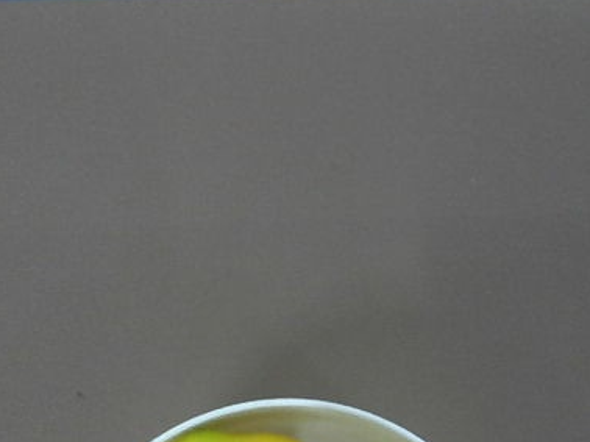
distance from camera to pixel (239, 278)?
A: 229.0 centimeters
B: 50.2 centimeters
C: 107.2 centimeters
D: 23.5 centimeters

D: 23.5 centimeters

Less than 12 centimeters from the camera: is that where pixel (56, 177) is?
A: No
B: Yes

A: No

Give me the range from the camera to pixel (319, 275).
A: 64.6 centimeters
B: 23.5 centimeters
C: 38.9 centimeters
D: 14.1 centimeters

B: 23.5 centimeters

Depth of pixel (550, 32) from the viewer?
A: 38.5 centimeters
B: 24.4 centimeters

B: 24.4 centimeters

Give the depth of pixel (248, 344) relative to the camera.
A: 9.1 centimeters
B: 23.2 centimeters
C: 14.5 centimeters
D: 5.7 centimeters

B: 23.2 centimeters

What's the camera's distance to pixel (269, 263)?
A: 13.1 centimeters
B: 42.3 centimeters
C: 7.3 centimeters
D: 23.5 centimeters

D: 23.5 centimeters

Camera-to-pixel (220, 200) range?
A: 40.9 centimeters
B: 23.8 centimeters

B: 23.8 centimeters

